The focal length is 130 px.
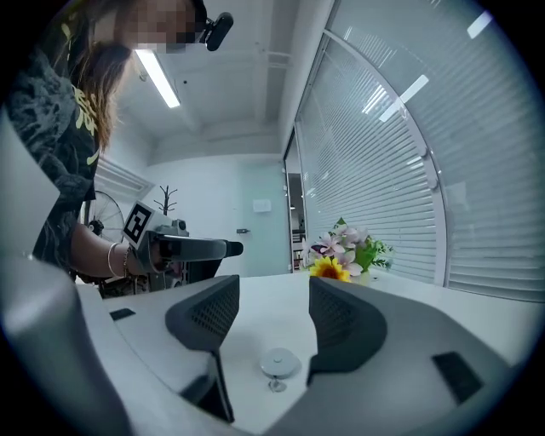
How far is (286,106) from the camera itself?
1588 millimetres

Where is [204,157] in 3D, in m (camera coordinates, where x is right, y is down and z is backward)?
(-1.345, -1.142, -2.263)

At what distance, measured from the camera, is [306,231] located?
1.299m

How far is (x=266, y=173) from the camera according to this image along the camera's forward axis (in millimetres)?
2236

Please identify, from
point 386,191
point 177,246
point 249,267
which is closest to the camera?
point 177,246

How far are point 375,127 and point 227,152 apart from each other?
8.141 ft

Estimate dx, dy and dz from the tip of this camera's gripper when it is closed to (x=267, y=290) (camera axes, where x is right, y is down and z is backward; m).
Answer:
(-0.006, 0.193, -0.269)

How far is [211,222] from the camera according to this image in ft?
6.879

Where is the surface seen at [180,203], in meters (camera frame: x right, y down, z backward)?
(-1.729, -0.223, -2.121)

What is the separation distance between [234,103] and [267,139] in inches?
38.65

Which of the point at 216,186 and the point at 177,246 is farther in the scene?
the point at 216,186

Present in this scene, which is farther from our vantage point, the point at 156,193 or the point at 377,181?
the point at 156,193

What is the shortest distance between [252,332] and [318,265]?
18.7 centimetres

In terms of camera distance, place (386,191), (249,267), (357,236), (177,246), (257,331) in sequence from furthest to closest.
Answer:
(249,267) → (386,191) → (357,236) → (257,331) → (177,246)

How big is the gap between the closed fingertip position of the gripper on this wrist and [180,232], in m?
0.200

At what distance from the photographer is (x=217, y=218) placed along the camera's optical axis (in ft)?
6.918

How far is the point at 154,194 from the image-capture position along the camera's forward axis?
211.4 cm

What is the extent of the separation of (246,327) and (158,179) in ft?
10.652

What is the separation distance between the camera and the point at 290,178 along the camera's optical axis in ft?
7.433

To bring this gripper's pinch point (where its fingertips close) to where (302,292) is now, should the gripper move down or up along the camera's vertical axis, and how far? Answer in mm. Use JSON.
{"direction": "down", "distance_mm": 181}

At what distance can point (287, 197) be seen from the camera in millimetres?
2188

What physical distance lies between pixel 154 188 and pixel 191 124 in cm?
154.5

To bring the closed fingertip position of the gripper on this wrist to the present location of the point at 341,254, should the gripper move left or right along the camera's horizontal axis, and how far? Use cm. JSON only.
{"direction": "right", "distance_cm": 15.5}

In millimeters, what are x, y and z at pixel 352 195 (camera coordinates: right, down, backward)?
(457, -109, -644)

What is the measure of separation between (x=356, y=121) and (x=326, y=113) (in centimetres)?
37.4

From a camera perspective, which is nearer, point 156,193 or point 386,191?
point 386,191

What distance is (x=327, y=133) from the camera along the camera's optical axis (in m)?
0.825
